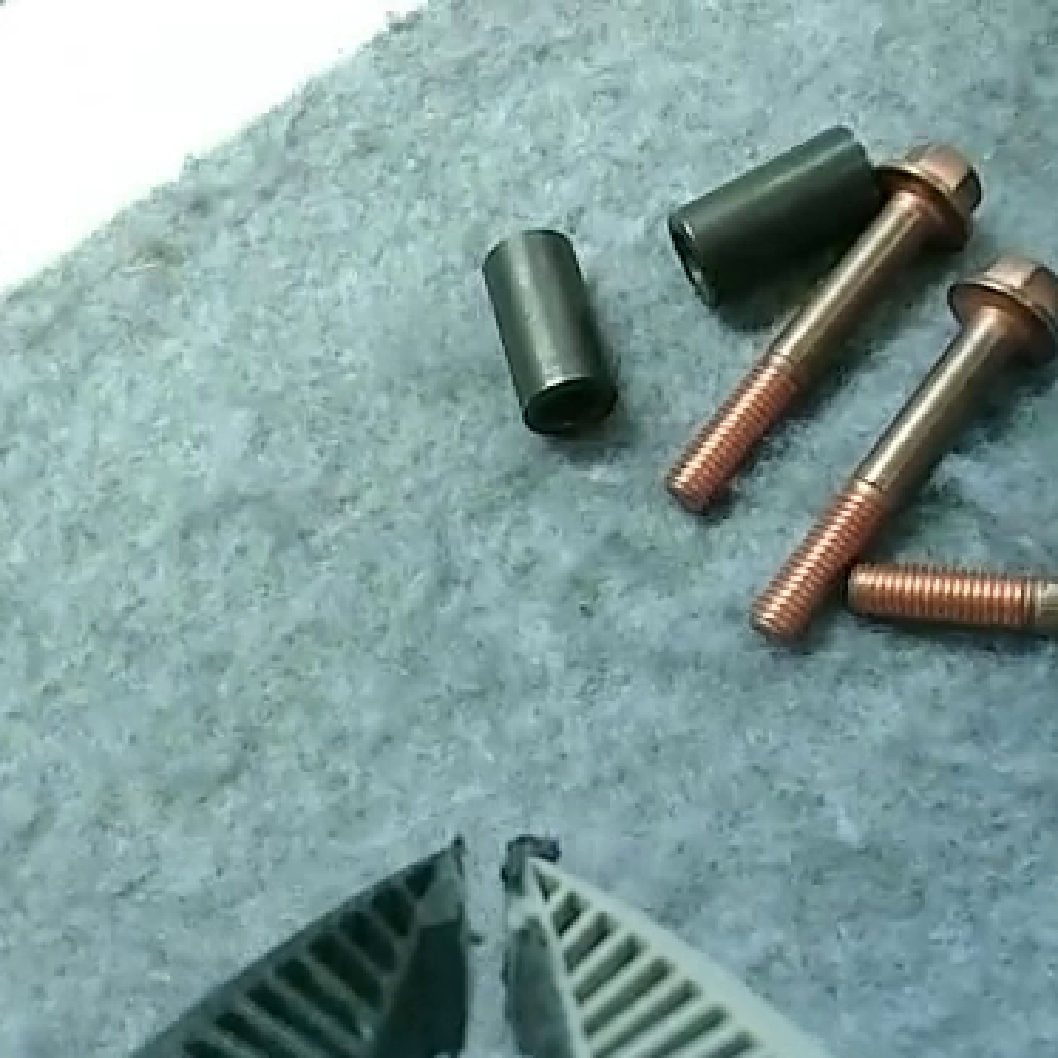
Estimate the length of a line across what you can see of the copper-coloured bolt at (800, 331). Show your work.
Actual size ≈ 6.9 cm
Edges: (676, 462), (966, 159)
Size in the image = sqrt((966 - 676)^2 + (462 - 159)^2) = 419 px
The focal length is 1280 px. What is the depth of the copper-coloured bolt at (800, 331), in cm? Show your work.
Depth = focal length * actual size / size in the image = 1280 * 6.9 / 419 = 21.1 cm
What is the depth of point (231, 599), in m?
0.24
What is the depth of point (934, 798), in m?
0.20
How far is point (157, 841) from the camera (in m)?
0.23
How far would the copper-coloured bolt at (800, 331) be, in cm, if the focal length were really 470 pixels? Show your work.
Depth = focal length * actual size / size in the image = 470 * 6.9 / 419 = 7.7 cm
